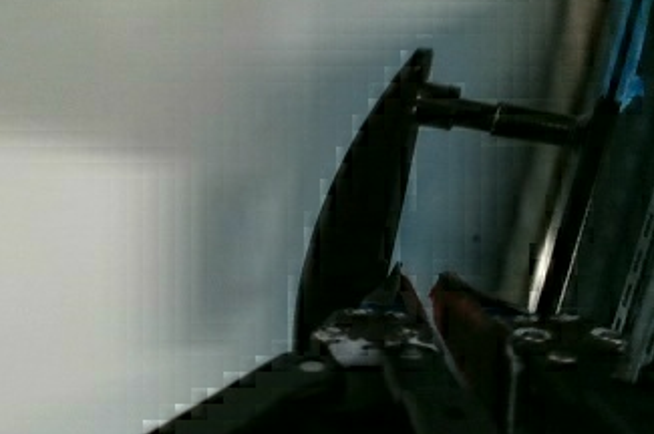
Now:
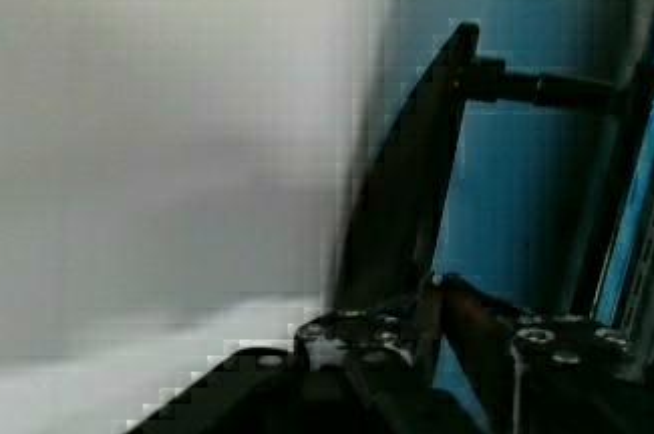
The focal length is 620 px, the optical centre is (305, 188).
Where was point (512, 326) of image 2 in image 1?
on the gripper
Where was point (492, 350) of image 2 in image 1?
on the gripper
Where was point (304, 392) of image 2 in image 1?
on the gripper
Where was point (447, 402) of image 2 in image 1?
on the gripper
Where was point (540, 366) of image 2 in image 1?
on the gripper
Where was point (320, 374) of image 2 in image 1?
on the gripper
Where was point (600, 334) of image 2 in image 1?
on the gripper
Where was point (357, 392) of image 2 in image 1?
on the gripper
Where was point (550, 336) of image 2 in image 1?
on the gripper
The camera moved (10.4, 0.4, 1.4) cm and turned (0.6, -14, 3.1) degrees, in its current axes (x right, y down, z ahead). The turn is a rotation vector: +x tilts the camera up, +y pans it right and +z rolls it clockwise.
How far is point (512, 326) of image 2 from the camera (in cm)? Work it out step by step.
In image 1: it moves with the camera, so can't triangulate
Depth ≈ 13.3 cm
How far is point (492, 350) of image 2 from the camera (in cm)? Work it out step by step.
In image 1: it moves with the camera, so can't triangulate
Depth ≈ 13.3 cm
